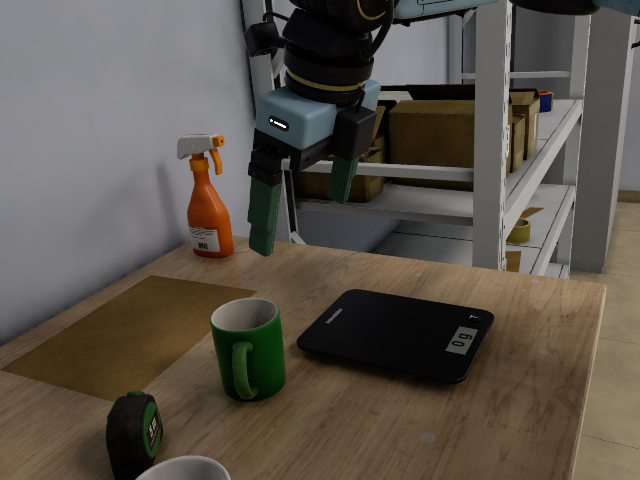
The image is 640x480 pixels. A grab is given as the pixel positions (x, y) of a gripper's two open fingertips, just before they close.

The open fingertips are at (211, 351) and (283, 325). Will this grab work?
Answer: Yes

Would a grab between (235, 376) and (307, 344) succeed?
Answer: No

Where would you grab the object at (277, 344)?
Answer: [[214, 355], [287, 329]]

